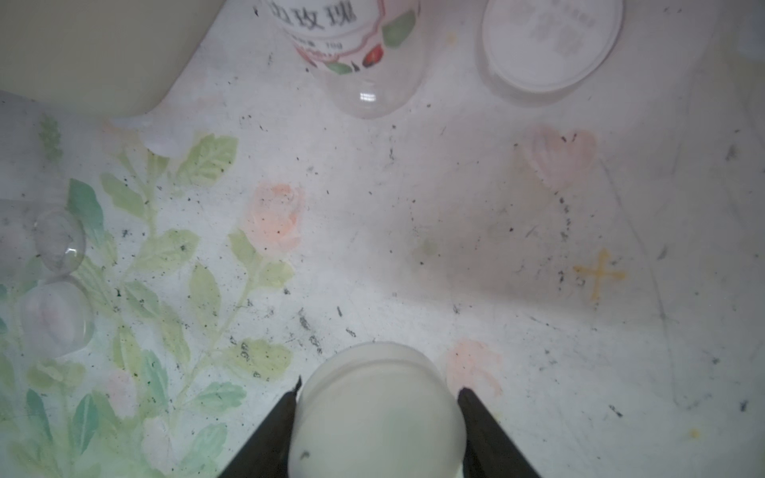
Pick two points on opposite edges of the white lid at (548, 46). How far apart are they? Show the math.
Physical size ~ 6.7 cm
Endpoints: (483, 46), (612, 46)
Apparent size = 612 - 483 = 129 px
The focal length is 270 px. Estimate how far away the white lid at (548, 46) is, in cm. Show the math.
Distance = focal length * physical size / apparent size = 270 * 6.7 / 129 = 14.0 cm
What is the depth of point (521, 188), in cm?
15.9
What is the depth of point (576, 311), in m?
0.157
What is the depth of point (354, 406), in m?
0.070
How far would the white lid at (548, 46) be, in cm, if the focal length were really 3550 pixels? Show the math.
Distance = focal length * physical size / apparent size = 3550 * 6.7 / 129 = 184.4 cm
